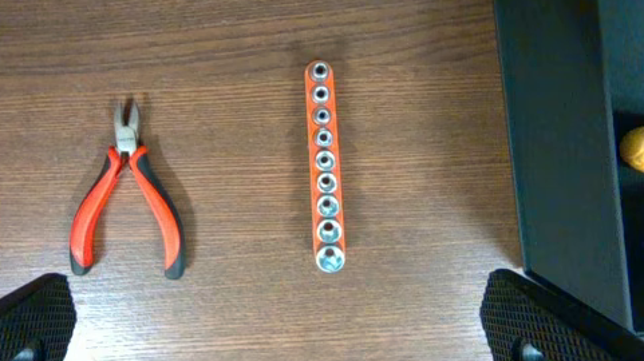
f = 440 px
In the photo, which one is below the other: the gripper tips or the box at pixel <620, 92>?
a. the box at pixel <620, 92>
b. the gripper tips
b
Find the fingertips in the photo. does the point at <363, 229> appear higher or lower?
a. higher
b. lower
a
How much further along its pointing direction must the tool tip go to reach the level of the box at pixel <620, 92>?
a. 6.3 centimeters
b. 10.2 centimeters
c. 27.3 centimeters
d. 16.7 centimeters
d
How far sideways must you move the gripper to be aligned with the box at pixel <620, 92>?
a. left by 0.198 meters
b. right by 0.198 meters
b
